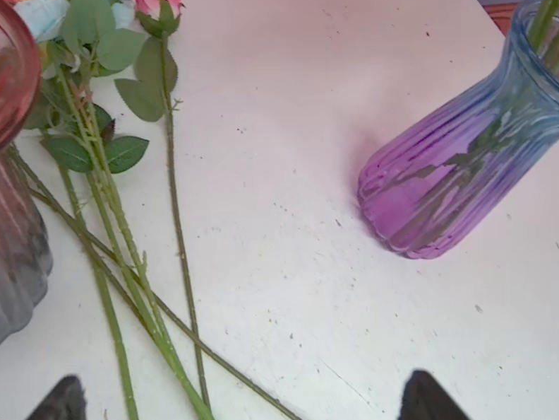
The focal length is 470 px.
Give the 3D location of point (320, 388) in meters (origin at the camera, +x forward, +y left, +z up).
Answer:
(0.392, -0.029, -0.124)

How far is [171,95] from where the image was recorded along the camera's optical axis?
45.1 cm

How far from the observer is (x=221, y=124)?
0.459 m

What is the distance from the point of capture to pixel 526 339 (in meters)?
0.489

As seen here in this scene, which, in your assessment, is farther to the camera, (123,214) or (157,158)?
(157,158)

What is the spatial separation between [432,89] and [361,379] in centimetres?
35.3

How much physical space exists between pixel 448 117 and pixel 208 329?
0.793 feet

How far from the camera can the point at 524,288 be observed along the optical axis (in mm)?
515

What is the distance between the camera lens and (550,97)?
0.975ft

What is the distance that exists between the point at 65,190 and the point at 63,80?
0.085 metres

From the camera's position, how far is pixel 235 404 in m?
0.363

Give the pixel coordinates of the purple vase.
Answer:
[473,172]

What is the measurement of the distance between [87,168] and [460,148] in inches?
11.46

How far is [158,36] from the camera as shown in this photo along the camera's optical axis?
46.4 centimetres

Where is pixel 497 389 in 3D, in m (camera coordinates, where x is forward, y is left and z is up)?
(0.453, -0.184, -0.140)

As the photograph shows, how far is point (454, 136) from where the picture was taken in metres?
0.375

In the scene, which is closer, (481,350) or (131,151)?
(131,151)

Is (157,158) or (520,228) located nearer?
(157,158)
